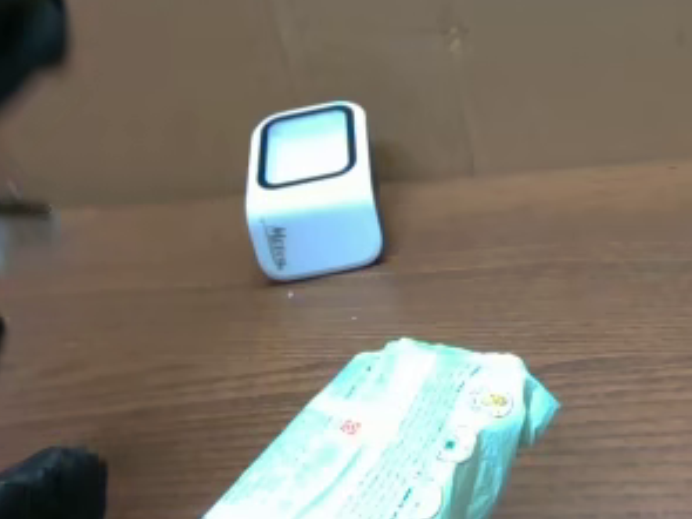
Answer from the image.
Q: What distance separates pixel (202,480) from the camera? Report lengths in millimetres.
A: 399
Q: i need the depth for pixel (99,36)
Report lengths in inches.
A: 28.2
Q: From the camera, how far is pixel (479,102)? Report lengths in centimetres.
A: 61.7
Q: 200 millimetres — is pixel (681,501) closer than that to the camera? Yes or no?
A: no
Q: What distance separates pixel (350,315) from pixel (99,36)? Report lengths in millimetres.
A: 392
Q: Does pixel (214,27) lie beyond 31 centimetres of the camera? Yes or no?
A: yes
